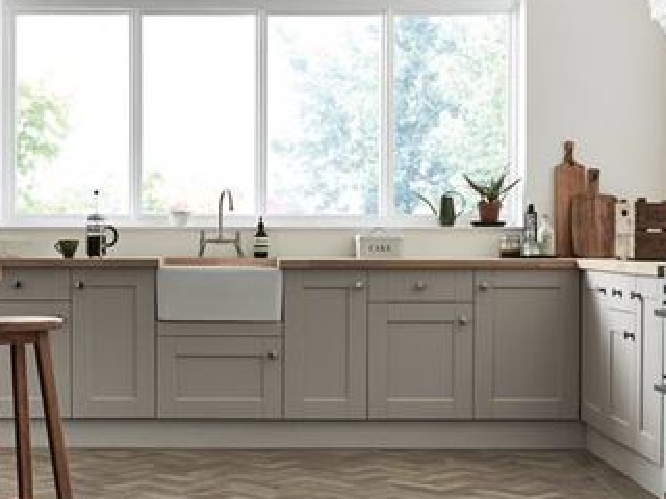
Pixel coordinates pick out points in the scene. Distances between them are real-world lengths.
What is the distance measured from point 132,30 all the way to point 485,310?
2.40 metres

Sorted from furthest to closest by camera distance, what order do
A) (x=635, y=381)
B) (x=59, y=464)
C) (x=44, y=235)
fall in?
(x=44, y=235)
(x=635, y=381)
(x=59, y=464)

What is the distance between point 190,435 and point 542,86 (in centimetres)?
251

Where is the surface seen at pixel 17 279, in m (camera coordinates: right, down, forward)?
(-1.47, 0.14, 6.54)

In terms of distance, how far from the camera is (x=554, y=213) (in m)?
7.23

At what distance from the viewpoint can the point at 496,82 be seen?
7499 millimetres

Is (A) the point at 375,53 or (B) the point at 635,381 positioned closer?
(B) the point at 635,381

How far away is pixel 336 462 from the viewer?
621 cm

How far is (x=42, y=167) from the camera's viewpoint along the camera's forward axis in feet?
24.1

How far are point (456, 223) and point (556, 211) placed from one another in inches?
20.0

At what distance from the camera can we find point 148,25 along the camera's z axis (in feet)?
24.3

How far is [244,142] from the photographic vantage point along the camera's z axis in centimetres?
742

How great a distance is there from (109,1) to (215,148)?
0.94m

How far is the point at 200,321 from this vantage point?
6.51 meters

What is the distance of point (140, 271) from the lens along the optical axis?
6538 mm

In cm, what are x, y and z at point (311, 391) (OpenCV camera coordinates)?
(-10, 67, 659)

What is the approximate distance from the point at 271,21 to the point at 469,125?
1.16 metres

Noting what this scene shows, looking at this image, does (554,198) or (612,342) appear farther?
(554,198)

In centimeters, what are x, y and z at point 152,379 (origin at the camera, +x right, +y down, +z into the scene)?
(-84, 61, 655)

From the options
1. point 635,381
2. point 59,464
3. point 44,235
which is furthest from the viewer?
point 44,235

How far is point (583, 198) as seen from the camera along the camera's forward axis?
7086 mm

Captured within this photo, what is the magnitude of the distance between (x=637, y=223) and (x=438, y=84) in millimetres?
1762

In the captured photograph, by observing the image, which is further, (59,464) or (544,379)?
(544,379)
